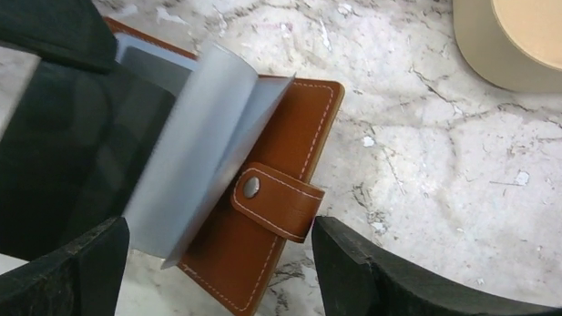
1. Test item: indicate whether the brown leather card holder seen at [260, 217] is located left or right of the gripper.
right
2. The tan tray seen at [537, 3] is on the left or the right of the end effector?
right
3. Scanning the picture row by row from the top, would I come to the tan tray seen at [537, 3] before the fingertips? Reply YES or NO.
YES
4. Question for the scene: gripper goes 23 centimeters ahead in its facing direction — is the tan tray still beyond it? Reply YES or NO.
NO
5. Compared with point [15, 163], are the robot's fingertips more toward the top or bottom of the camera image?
bottom
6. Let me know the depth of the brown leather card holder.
about 15.2 centimeters
